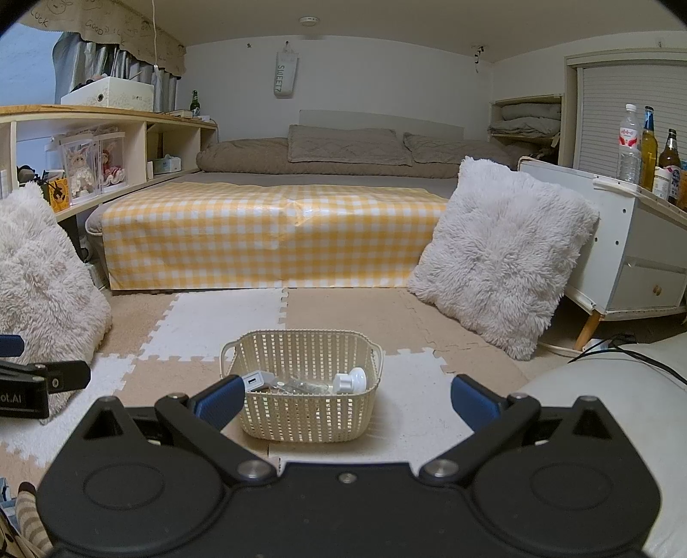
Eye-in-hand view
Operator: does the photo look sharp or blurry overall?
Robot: fairly sharp, with wide-angle distortion
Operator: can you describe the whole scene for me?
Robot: it's a small bedroom with a low bed along the back wall, partly covered by a yellow and white checkered cloth. a cream basket with a few white and clear items sits on beige and white foam floor tiles, with fluffy pale pillows on either side. there are shelves on the left, a white cabinet with bottles on the right, and a black gripper in the foreground.
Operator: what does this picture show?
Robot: a robot gripper's view of a cozy bedroom floor with a small basket in front of a bed.
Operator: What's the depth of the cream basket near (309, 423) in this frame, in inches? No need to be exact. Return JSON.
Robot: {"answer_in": 14}
